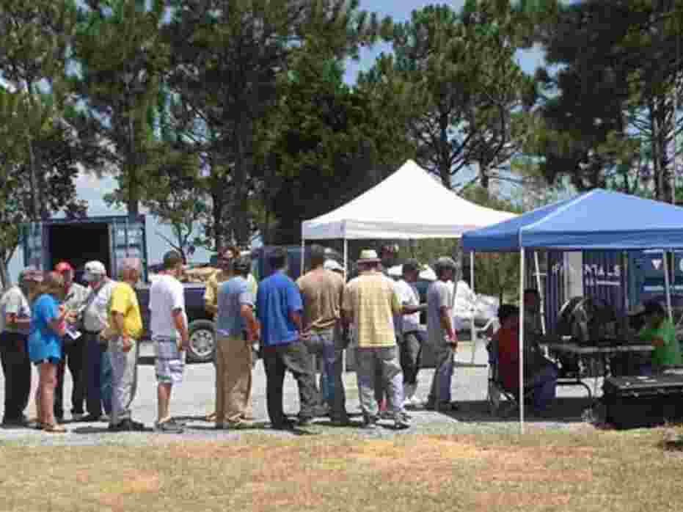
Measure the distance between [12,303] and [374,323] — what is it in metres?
3.38

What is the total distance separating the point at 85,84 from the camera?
109 feet

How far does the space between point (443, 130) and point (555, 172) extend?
12381mm

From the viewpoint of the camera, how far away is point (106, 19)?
3340cm

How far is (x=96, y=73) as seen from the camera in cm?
3315

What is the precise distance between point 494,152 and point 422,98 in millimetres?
3632

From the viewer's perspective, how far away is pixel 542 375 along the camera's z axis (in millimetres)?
11375

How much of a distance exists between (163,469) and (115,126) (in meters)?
26.6

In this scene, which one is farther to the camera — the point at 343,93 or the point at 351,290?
the point at 343,93

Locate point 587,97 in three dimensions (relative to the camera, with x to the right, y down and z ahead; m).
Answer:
(5.07, -3.25, 24.43)

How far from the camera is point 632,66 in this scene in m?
22.9

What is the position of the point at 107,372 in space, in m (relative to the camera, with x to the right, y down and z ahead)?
(-2.19, 1.09, 11.15)

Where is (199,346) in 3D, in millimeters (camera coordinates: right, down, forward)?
(-2144, 1372, 18009)

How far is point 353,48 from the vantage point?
35749mm

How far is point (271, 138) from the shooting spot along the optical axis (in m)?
34.9

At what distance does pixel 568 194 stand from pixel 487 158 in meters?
12.3

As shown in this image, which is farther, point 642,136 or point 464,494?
point 642,136

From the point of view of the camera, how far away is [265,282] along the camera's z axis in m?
10.6

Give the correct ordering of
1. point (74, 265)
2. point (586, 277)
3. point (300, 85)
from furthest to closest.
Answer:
point (300, 85), point (74, 265), point (586, 277)

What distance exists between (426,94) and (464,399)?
82.0 feet

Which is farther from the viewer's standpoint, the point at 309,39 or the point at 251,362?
the point at 309,39

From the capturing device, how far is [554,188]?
93.1 ft

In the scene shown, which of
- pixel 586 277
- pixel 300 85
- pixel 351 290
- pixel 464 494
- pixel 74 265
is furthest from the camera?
pixel 300 85
